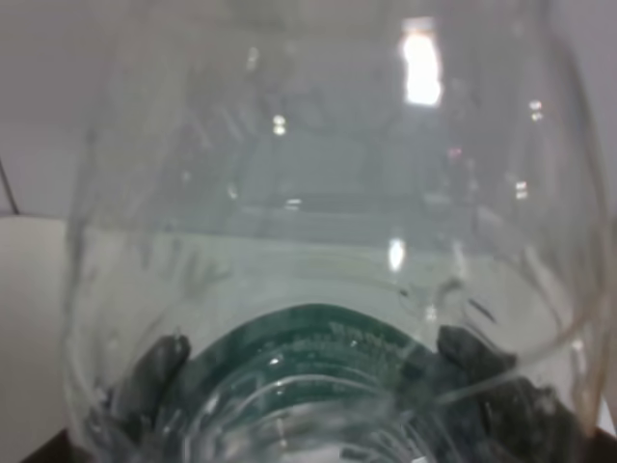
Which sits closer to the camera, the spot at pixel (9,433) or the spot at pixel (38,215), in this frame?
=> spot at pixel (9,433)
Which is closer to where the photo was taken from, the spot at pixel (2,430) or the spot at pixel (6,221)?
=> spot at pixel (2,430)
If you measured straight from the spot at pixel (2,430) to the spot at pixel (23,326) with a ruler, what would you get (millimetres)? Just the number.
=> 53
Estimate the distance from the camera to the spot at pixel (58,363). Give it in millimetres. Just the number.
=> 281
Camera-to-spot at pixel (23,326) range (millimetres)? Just the number.
=> 297
What's the 3D distance the spot at pixel (6,221) to the spot at pixel (9,433) (millimetres)? Just the number.
=> 126
